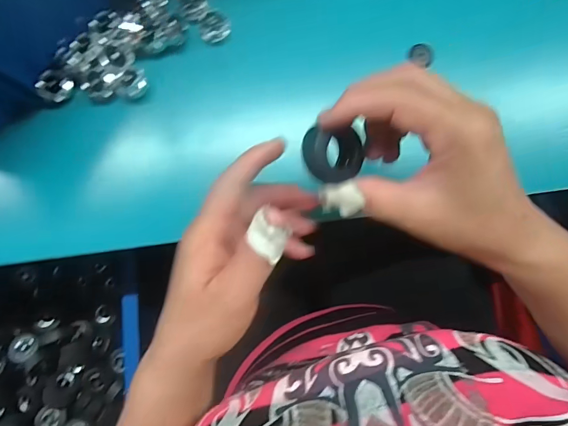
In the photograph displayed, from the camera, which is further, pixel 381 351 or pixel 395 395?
pixel 381 351

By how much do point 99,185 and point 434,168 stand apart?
0.40 meters

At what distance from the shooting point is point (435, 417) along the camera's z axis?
7.67 inches

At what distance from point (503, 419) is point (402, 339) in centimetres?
7.7

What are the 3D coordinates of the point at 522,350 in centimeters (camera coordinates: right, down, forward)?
(14.8, 8.5, 23.8)

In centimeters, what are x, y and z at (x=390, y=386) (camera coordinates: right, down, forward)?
(6.2, 10.2, 22.6)

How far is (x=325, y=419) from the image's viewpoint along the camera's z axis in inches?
8.35

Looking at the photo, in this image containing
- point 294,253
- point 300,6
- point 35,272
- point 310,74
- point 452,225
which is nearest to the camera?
point 452,225

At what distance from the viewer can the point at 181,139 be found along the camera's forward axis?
0.44 metres

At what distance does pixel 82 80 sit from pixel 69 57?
1.9 centimetres

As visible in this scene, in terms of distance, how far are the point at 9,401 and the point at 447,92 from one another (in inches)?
23.66

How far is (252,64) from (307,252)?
230mm

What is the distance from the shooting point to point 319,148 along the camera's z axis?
0.21 m

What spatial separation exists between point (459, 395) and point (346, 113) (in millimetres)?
161

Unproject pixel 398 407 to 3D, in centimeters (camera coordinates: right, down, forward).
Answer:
(6.2, 10.6, 20.9)

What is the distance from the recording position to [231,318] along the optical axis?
0.727 ft

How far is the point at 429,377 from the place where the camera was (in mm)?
223

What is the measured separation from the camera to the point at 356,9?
1.316ft

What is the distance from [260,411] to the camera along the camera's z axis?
0.23 m

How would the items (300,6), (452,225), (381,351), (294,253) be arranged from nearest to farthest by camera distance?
1. (452,225)
2. (381,351)
3. (294,253)
4. (300,6)

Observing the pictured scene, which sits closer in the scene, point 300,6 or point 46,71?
point 46,71

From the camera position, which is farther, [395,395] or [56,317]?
[56,317]

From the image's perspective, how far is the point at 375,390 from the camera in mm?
226
